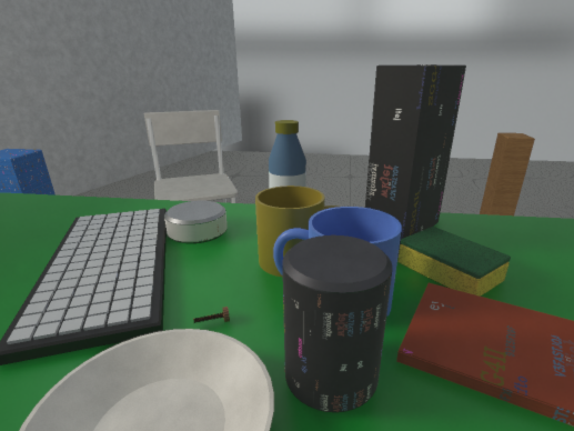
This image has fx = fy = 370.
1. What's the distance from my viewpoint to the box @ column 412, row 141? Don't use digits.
forty-one centimetres
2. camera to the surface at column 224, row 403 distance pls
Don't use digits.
twenty-six centimetres
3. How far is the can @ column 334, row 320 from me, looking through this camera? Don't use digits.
twenty-two centimetres
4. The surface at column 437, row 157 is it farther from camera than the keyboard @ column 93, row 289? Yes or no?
yes
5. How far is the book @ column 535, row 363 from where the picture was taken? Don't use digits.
twenty-eight centimetres
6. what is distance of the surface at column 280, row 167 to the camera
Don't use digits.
forty-seven centimetres
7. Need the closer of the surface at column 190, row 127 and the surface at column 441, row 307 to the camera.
the surface at column 441, row 307
